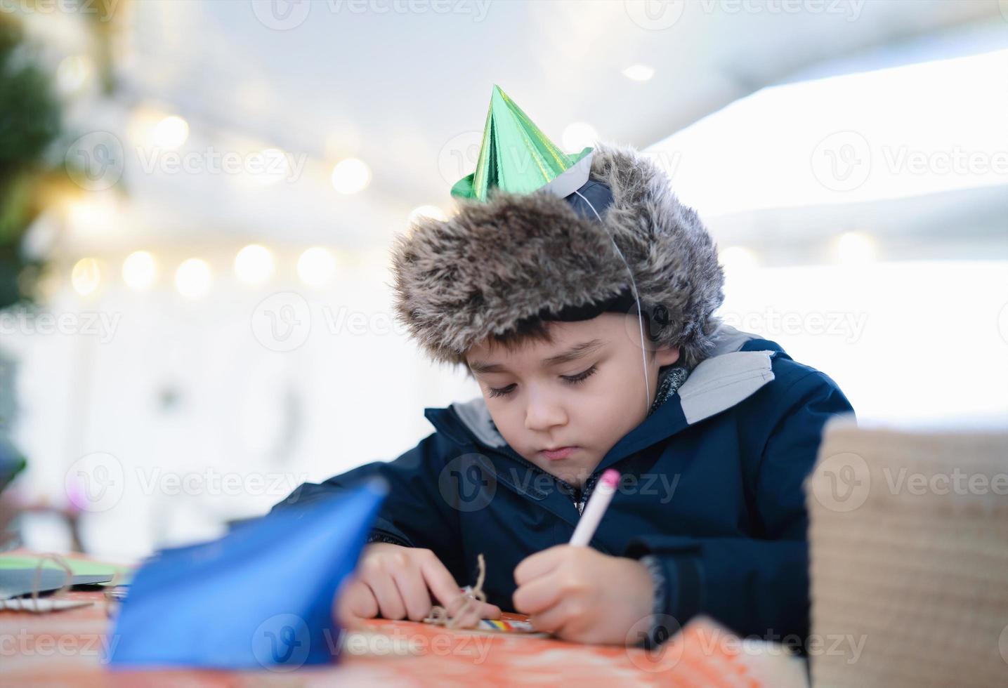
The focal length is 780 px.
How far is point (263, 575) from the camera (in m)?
0.401
